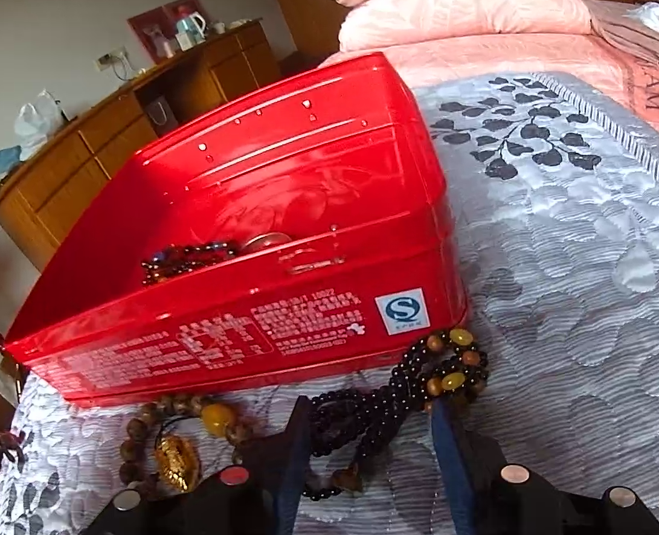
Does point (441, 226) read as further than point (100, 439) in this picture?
No

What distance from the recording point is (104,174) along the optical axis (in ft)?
4.628

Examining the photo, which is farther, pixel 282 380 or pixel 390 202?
pixel 390 202

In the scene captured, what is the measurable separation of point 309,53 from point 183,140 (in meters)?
4.053

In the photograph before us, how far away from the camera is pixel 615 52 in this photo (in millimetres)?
498

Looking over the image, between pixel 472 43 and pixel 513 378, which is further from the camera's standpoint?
pixel 472 43

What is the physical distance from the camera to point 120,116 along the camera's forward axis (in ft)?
4.806

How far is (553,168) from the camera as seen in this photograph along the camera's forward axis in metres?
0.192

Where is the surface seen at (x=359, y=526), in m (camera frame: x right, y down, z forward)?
(0.008, 0.083, 0.098)

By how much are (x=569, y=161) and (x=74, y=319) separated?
27.6cm

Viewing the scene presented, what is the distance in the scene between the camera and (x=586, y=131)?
8.23 inches

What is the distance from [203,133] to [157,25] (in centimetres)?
265.8

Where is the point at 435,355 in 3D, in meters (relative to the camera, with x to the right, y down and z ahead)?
(0.035, 0.029, 0.117)

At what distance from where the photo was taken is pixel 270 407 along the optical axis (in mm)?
144

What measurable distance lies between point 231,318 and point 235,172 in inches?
9.37

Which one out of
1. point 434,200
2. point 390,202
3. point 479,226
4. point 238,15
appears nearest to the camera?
point 434,200

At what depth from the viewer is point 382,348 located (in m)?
0.130

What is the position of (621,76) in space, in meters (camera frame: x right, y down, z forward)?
(0.524, -0.387, 0.466)

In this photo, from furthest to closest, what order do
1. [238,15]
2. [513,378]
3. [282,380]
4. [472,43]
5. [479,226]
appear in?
1. [238,15]
2. [472,43]
3. [479,226]
4. [282,380]
5. [513,378]

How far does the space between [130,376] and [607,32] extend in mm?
997

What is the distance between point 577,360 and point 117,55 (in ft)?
8.741

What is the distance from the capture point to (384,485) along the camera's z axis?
0.347 feet

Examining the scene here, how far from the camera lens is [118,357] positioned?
14.2 centimetres
